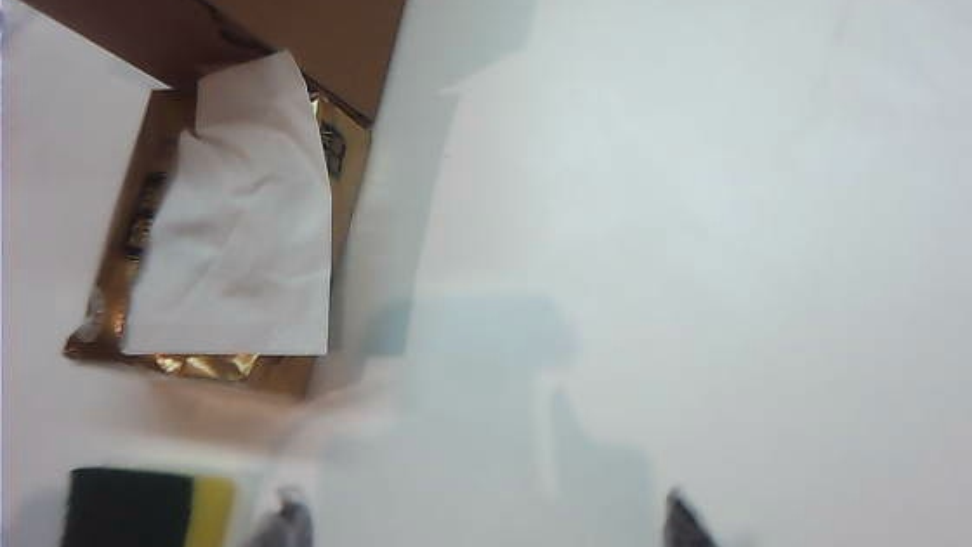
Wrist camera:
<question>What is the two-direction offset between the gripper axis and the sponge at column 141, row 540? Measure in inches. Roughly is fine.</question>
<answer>Left 7 in, down 9 in</answer>
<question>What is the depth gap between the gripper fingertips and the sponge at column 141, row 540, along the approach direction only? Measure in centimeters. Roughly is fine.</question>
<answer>15 cm</answer>
